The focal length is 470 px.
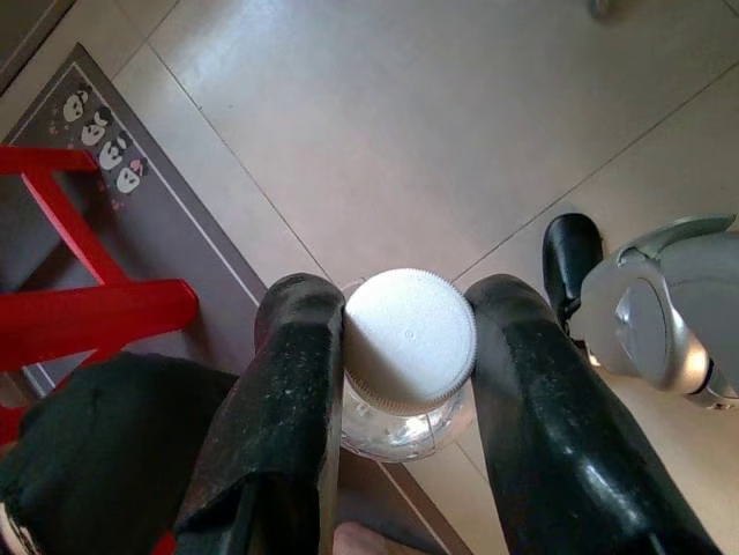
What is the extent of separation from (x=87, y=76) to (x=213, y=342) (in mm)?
493

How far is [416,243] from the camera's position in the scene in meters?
0.654

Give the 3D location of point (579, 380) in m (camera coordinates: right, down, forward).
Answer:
(0.027, 0.014, 0.062)

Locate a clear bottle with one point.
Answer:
(400, 422)

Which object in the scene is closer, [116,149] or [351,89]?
[351,89]

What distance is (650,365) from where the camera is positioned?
0.951 ft

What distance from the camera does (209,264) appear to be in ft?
2.432

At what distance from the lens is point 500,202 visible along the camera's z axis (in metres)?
0.622

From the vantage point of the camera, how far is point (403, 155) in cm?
65.0

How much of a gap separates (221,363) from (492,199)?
48.7 centimetres

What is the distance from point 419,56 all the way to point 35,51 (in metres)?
0.675

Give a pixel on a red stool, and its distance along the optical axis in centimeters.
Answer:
(81,308), 58.8 centimeters

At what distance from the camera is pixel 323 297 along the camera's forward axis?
86mm

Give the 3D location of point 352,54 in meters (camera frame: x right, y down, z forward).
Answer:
(-0.028, -0.313, 0.658)

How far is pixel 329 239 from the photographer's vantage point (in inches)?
27.09

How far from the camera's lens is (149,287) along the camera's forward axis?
0.691 meters

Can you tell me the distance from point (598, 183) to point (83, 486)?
61.1cm

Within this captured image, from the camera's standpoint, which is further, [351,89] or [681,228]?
[351,89]

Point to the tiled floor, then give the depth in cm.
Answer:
(404, 127), 64.7 cm

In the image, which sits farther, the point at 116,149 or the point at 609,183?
the point at 116,149

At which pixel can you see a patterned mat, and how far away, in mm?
(103,140), 773 mm
